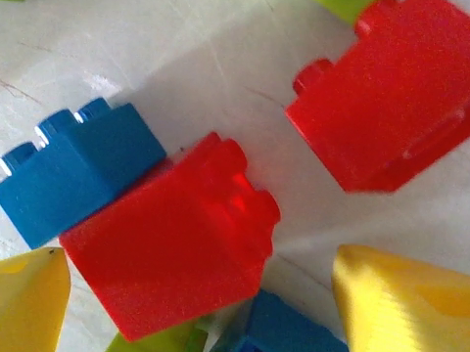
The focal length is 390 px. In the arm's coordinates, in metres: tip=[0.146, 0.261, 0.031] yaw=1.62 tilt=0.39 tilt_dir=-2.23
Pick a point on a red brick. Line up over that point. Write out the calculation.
Red brick: at (167, 247)
Going straight down, the gripper lands at: (199, 266)
Offset right in the image ≈ -0.005 m
Offset up in the image ≈ 0.008 m
Image right, in the arm's axes = (cos(yaw), sin(yaw)) = (cos(1.62), sin(1.62)) = (-0.049, 0.999)
Image up, in the arm's axes = (-sin(yaw), cos(yaw)) = (-0.999, -0.049)
Move = offset right × image right + offset up × image up = -0.005 × (-0.049, 0.999) + 0.008 × (-0.999, -0.049) = (-0.008, -0.005) m
Target = tip + move = (0.146, 0.261) + (-0.008, -0.005) = (0.138, 0.256) m
Length of the move = √((-0.008)² + (-0.005)²) = 0.009 m
Lined up to begin with (within 0.02 m)? 0.009 < 0.02, so yes
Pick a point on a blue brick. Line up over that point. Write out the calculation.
Blue brick: at (75, 168)
Going straight down, the gripper lands at: (199, 266)
Offset right in the image ≈ -0.028 m
Offset up in the image ≈ 0.024 m
Image right, in the arm's axes = (cos(yaw), sin(yaw)) = (cos(1.62), sin(1.62)) = (-0.049, 0.999)
Image up, in the arm's axes = (-sin(yaw), cos(yaw)) = (-0.999, -0.049)
Move = offset right × image right + offset up × image up = -0.028 × (-0.049, 0.999) + 0.024 × (-0.999, -0.049) = (-0.023, -0.029) m
Target = tip + move = (0.146, 0.261) + (-0.023, -0.029) = (0.123, 0.232) m
Length of the move = √((-0.023)² + (-0.029)²) = 0.037 m
Lined up to begin with (within 0.02 m)? 0.037 ≥ 0.02, so no
